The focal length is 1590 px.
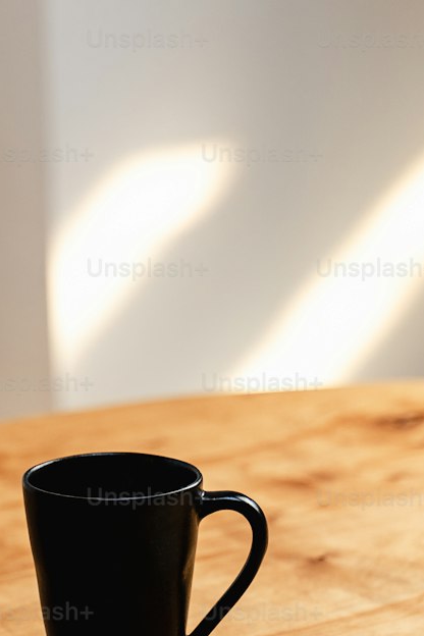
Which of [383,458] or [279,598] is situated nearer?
[279,598]

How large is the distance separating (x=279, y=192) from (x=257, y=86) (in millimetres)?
197

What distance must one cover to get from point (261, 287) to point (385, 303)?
1.03 feet

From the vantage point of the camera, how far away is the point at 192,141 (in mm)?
2813

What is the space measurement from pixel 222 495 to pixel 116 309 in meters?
1.89

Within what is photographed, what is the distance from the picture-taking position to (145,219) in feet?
9.06

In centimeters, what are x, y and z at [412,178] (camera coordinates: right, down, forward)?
(39, -27, 311)

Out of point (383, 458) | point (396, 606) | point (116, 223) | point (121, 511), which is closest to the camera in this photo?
point (121, 511)

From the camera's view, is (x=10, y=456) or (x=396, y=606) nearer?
(x=396, y=606)

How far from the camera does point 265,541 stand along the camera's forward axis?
879 mm

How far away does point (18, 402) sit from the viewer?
8.98ft

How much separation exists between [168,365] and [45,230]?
1.18 ft

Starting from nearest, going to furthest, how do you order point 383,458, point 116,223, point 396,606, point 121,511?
point 121,511 → point 396,606 → point 383,458 → point 116,223

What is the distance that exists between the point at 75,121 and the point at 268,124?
41cm

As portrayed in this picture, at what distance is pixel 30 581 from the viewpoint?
1.06 meters

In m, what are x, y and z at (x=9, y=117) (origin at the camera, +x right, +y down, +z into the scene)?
(-0.34, -0.33, 2.67)

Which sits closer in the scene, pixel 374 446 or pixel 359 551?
pixel 359 551

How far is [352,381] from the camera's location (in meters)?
3.18

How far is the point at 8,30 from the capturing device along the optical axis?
104 inches

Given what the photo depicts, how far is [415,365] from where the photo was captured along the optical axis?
10.5ft

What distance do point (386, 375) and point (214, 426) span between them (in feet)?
5.79

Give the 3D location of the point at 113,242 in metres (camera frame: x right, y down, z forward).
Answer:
(-0.17, -0.13, 2.73)

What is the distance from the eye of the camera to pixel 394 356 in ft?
10.4
